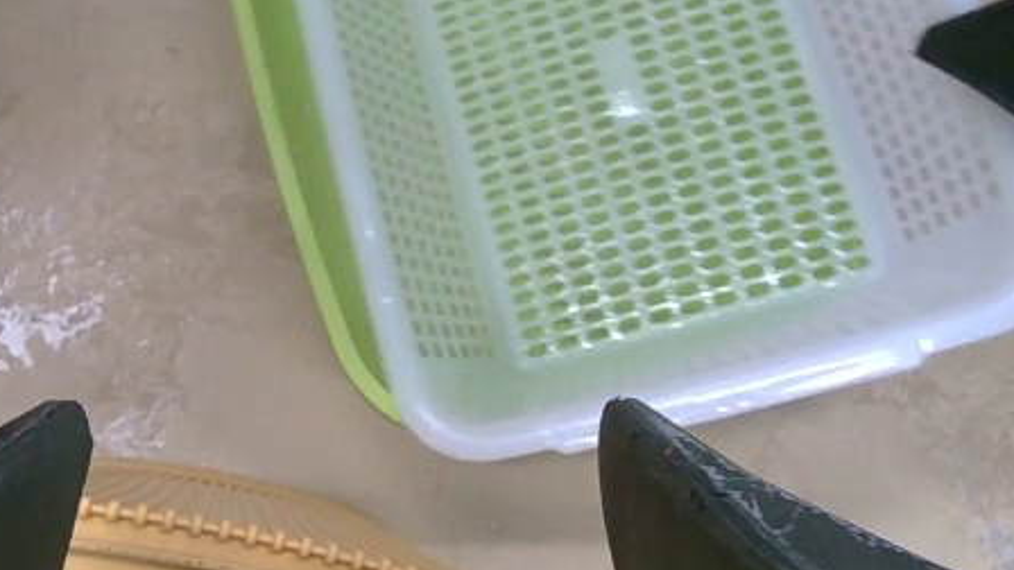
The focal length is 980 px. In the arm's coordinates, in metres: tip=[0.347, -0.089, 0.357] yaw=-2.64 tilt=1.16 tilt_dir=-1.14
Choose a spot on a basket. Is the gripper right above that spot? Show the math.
Basket: at (691, 209)
Where the gripper would land: (253, 525)
Gap right in the picture ≈ 0.188 m
Gap up in the picture ≈ 0.139 m
Picture right, in the arm's axes = (cos(yaw), sin(yaw)) = (cos(-2.64), sin(-2.64)) = (-0.877, -0.481)
Picture up, in the arm's axes = (-sin(yaw), cos(yaw)) = (0.481, -0.877)
Move = gap right × picture right + gap up × picture up = 0.188 × (-0.877, -0.481) + 0.139 × (0.481, -0.877) = (-0.098, -0.212) m
New position = tip + move = (0.347, -0.089) + (-0.098, -0.212) = (0.249, -0.301) m
Length of the move = √((-0.098)² + (-0.212)²) = 0.234 m
Lined up (within 0.02 m)? 0.234 ≥ 0.02, so no
